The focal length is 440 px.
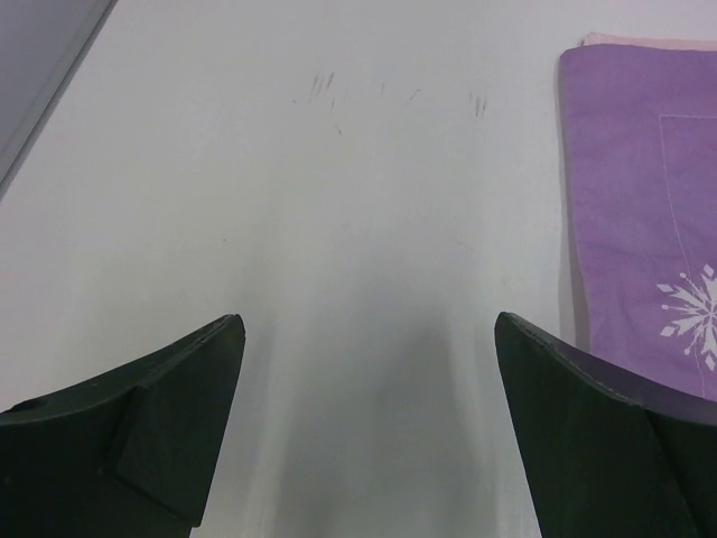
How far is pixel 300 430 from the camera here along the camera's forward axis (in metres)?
0.17

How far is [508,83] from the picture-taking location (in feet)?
0.81

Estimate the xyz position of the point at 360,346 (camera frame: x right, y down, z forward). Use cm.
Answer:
(-0.2, 3.3, 18.7)

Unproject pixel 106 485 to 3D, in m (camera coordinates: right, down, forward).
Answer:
(-0.044, 0.037, 0.074)

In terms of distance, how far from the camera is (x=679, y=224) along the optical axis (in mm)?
199

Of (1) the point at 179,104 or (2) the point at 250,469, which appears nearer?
(2) the point at 250,469

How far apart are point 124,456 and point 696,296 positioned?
0.701 feet

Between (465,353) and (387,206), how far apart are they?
80 mm

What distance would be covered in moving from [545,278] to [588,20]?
18.1 cm

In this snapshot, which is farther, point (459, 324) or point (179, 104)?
point (179, 104)

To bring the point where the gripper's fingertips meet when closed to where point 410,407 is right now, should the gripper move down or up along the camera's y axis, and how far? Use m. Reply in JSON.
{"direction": "down", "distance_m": 0.036}

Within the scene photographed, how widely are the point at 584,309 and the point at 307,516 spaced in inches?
5.48

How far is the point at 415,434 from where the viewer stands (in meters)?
0.17

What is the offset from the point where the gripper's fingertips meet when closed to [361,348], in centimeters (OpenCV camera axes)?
(-0.2, 1.4, 3.7)

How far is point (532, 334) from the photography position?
4.73 inches

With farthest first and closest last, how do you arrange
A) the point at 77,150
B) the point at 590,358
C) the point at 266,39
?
the point at 266,39, the point at 77,150, the point at 590,358

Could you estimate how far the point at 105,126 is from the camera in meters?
0.26

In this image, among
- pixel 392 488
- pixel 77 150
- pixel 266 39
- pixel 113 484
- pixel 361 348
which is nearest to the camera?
pixel 113 484

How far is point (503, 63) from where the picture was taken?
254 millimetres

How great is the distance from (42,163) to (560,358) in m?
0.28

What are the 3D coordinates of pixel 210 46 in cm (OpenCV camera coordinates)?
(-9.9, -14.4, 28.0)

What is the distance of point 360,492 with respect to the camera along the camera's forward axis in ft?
0.53

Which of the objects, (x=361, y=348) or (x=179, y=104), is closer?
(x=361, y=348)

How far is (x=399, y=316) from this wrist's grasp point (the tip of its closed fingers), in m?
0.04

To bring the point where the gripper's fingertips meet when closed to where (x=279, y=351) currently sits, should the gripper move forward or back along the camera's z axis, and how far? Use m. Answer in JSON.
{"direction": "forward", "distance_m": 0.039}

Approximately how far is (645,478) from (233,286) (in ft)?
0.57

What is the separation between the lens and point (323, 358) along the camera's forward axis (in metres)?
0.19
